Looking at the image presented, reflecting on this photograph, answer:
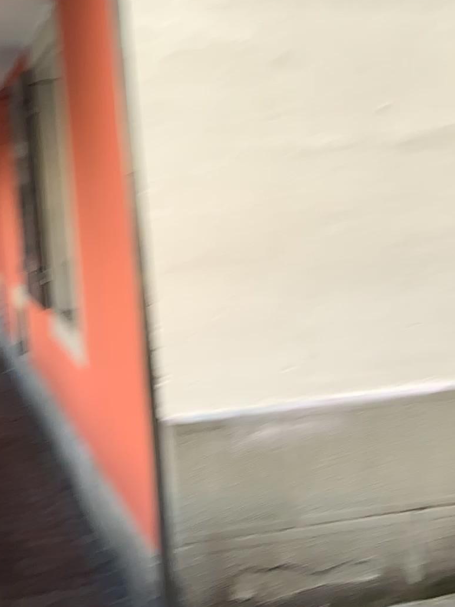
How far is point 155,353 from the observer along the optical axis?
2815mm

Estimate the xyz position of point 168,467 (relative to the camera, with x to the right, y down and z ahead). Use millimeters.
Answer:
(-178, 495, 2833)

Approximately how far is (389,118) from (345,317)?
2.08 feet

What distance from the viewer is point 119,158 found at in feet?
9.28

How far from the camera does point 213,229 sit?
2846 mm

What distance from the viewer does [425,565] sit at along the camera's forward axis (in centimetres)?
315

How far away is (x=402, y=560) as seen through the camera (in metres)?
3.12

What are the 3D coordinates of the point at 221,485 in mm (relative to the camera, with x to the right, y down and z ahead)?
(-19, 557, 2892)

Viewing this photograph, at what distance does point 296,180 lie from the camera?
2917mm

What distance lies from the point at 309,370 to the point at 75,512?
1634 millimetres

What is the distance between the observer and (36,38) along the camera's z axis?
14.6 feet

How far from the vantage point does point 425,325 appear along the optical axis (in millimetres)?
3093

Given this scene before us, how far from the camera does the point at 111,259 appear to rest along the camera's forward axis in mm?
3022

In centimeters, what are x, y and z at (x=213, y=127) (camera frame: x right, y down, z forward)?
(-4, -53, 282)

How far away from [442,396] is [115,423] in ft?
3.60
